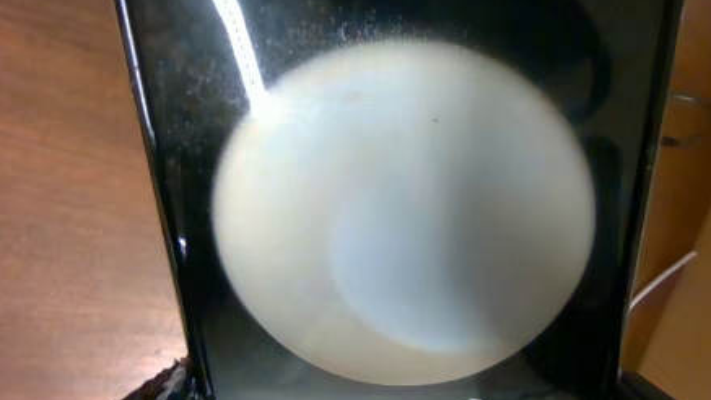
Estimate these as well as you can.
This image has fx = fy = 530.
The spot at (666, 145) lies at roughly 72 cm from the camera.
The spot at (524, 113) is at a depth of 7 cm.
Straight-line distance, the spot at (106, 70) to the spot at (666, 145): 71 cm.
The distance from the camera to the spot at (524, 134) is 8 cm.
